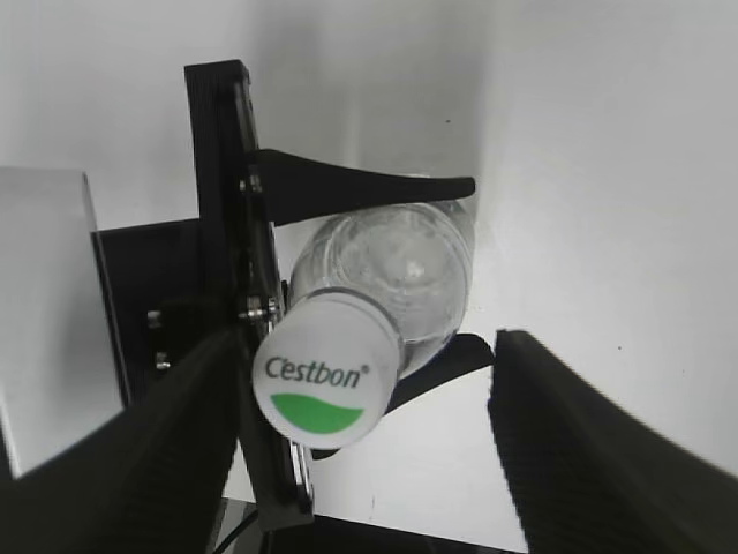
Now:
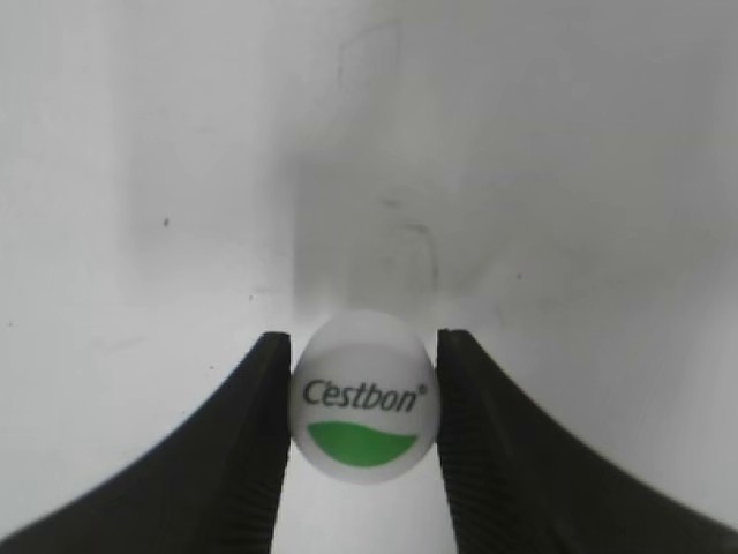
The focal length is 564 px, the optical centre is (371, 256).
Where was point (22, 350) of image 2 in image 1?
out of view
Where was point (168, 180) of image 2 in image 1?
out of view
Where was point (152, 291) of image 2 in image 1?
out of view
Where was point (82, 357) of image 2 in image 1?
out of view
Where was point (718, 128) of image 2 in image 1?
out of view
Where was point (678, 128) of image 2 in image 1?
out of view
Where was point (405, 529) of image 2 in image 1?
out of view
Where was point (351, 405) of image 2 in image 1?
out of view
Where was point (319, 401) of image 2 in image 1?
out of view
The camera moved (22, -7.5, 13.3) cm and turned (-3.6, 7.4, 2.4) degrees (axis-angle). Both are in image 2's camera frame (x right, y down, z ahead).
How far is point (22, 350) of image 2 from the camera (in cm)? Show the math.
Same point in image 1: out of view, so can't triangulate
Depth: about 14.0 cm
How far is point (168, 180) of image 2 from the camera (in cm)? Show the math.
Same point in image 1: out of view, so can't triangulate
Depth: about 12.3 cm
